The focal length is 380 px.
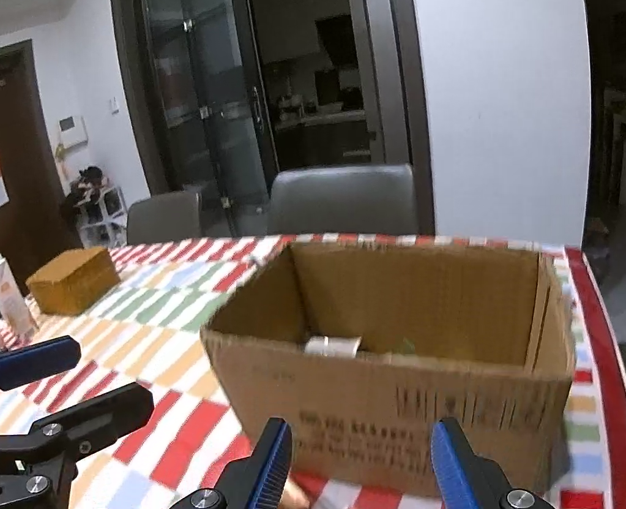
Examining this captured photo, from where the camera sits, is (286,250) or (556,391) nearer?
(556,391)

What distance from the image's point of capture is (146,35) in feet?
5.577

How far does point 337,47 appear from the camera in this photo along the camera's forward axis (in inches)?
131.75

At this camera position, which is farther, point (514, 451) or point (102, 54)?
point (102, 54)

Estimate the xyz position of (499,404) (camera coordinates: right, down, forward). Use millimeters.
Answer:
(93, 73, 161)

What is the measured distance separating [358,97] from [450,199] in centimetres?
254.4

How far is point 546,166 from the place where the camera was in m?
1.136

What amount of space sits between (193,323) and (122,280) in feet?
1.236

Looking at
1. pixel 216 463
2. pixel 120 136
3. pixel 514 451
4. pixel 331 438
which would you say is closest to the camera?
pixel 514 451

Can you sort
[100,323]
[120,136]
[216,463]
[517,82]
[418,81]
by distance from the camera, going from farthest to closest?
1. [120,136]
2. [418,81]
3. [517,82]
4. [100,323]
5. [216,463]

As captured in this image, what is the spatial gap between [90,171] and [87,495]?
2275 mm

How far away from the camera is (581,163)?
1065 millimetres

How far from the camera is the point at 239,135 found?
1.784m

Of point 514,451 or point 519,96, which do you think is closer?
point 514,451

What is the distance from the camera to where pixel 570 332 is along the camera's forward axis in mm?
170

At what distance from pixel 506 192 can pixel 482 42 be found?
0.564 metres

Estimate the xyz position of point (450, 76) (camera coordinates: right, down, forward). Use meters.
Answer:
(0.448, -0.644, 1.162)

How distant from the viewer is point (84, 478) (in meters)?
0.310

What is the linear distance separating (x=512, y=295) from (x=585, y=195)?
1.182m

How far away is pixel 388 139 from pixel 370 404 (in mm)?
1511

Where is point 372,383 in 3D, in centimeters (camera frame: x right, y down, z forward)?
(3.2, 6.8, 19.1)

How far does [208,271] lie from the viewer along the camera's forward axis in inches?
28.77

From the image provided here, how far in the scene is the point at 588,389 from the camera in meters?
0.283
